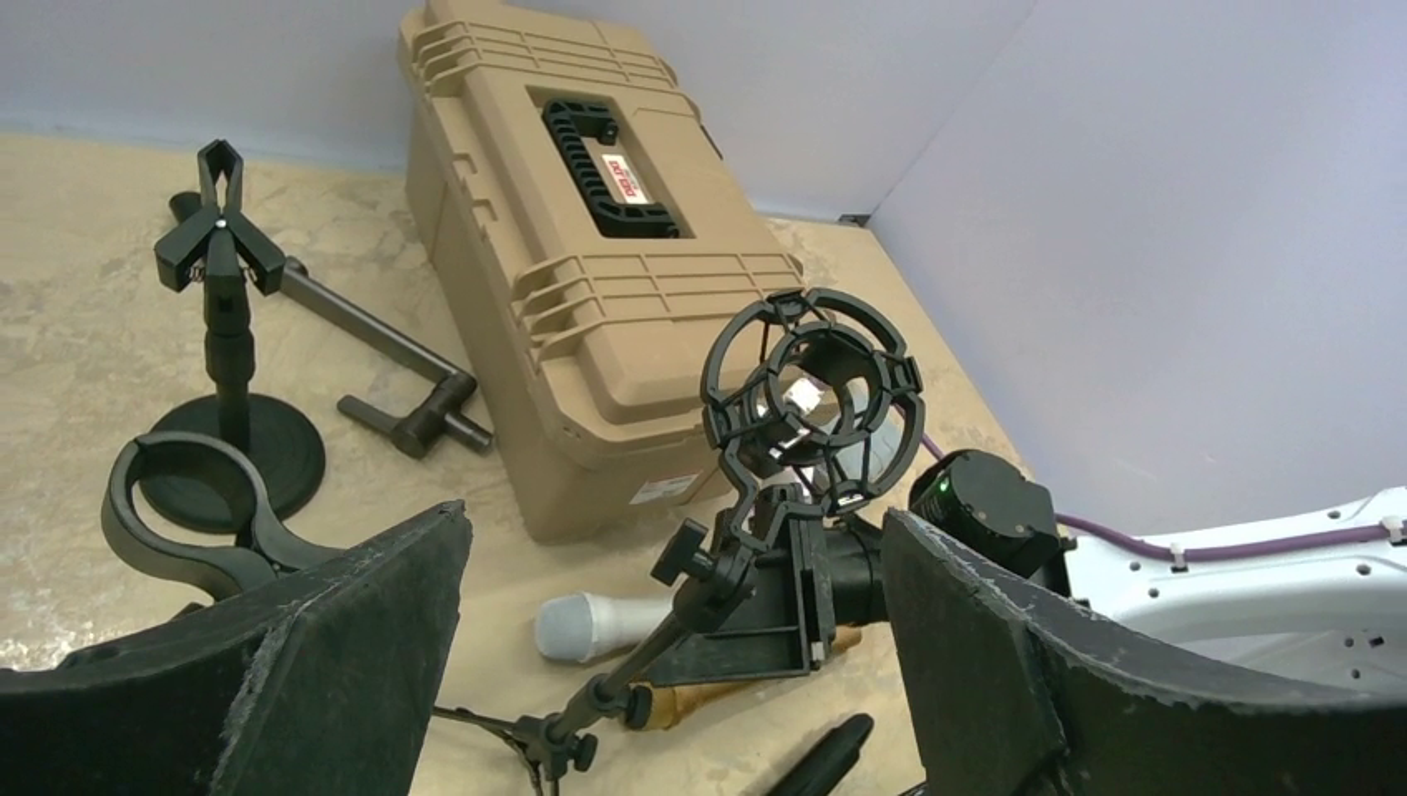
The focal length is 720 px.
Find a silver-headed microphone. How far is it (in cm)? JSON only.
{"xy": [593, 624], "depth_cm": 49.6}
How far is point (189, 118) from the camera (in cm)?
63.8
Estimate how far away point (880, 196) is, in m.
1.118
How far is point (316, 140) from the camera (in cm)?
69.6
